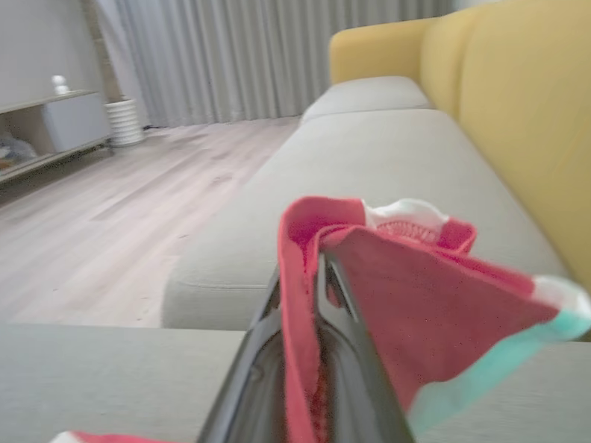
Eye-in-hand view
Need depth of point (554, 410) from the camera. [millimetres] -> 235 mm
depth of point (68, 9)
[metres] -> 2.95 m
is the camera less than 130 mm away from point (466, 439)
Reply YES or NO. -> NO
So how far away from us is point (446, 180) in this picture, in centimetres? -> 66 cm
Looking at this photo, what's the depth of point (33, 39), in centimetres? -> 265 cm
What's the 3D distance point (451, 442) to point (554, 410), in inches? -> 3 in
